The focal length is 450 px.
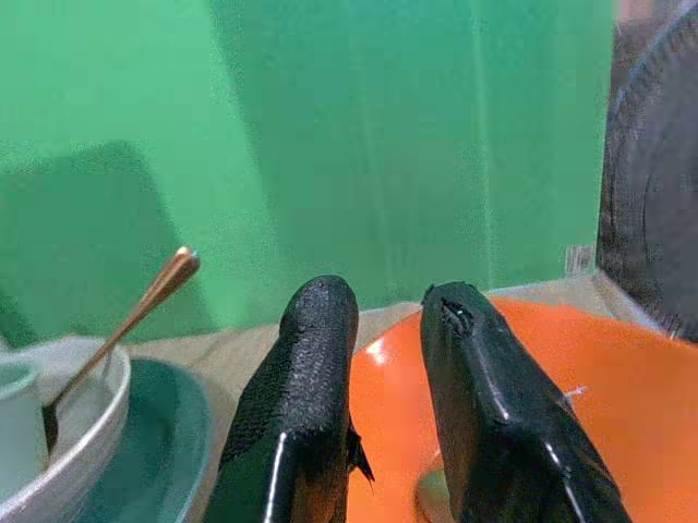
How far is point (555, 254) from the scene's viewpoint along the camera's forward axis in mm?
364

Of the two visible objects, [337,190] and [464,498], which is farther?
[337,190]

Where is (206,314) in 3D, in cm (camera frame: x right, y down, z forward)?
(-13.0, 4.7, 39.4)

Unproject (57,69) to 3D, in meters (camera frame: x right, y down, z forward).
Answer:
(-0.206, -0.134, 0.307)

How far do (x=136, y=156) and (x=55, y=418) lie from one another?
0.191 m

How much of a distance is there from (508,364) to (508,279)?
0.328m

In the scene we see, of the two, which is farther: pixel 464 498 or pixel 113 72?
pixel 113 72

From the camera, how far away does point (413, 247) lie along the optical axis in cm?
36.3

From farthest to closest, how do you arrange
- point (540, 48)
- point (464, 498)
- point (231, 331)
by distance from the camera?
point (231, 331) → point (540, 48) → point (464, 498)

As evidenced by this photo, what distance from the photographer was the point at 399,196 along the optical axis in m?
0.343

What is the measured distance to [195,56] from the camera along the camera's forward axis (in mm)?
302

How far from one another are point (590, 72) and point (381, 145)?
0.150m

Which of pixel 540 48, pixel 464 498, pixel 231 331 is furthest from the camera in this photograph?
pixel 231 331

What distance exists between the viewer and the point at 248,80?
1.013 ft

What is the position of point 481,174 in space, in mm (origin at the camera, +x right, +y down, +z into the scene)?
(96, -65, 334)

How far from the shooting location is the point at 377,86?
12.14 inches

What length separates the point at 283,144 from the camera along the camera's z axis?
0.329 meters

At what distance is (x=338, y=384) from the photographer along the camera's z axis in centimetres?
6.6

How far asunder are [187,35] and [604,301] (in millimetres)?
350

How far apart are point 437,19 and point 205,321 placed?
30.3 cm

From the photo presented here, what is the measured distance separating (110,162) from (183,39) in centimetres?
11.0

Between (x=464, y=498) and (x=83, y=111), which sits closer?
(x=464, y=498)

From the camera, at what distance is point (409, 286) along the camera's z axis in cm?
38.0
